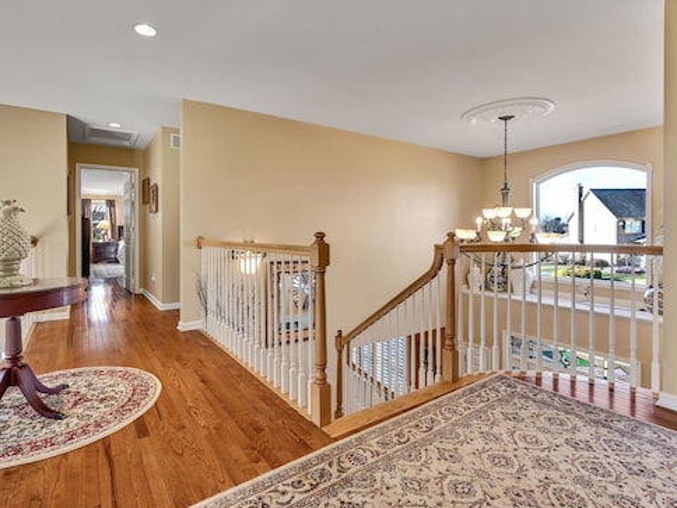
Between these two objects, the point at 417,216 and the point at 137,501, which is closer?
the point at 137,501

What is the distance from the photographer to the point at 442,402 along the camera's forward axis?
2.39 meters

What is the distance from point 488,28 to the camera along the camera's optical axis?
2653 millimetres

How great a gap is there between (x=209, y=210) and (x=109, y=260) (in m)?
9.94

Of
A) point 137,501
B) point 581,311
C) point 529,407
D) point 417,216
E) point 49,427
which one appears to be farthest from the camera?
point 417,216

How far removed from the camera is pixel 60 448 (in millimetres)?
1761

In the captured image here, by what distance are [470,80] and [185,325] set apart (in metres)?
3.87

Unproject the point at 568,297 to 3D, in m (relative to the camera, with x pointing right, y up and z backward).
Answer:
(3.60, -0.67, -6.03)

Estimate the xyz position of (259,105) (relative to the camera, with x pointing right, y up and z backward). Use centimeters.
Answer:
(-93, 171, -406)

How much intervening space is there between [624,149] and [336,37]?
16.6 ft

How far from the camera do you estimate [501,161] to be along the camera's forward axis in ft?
23.1

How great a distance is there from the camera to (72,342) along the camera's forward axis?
3402mm

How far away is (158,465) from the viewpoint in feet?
5.53

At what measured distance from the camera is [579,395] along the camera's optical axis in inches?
101

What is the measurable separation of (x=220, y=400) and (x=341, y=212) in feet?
11.3

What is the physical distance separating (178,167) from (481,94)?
399 cm

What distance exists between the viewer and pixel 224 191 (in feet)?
13.6

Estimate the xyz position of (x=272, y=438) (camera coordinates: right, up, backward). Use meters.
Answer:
(-0.36, -0.98, -1.96)

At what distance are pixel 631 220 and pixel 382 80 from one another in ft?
15.5

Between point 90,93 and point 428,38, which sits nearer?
point 428,38

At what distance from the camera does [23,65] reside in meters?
2.88

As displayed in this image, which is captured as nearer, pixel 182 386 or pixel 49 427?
pixel 49 427

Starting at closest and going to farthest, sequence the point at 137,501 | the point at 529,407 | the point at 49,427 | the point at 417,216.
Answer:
the point at 137,501 → the point at 49,427 → the point at 529,407 → the point at 417,216
